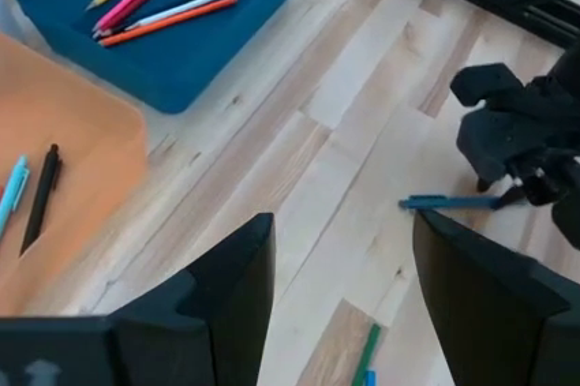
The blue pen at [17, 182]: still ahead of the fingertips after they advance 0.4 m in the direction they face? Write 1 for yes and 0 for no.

0

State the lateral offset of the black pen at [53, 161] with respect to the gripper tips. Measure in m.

0.231 m to the left

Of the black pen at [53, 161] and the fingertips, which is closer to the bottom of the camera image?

the fingertips

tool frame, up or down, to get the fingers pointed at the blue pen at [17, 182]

down

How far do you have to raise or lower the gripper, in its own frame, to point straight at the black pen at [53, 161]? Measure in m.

0.085 m down

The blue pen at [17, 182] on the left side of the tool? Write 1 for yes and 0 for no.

1

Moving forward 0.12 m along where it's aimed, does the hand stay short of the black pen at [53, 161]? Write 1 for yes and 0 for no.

1

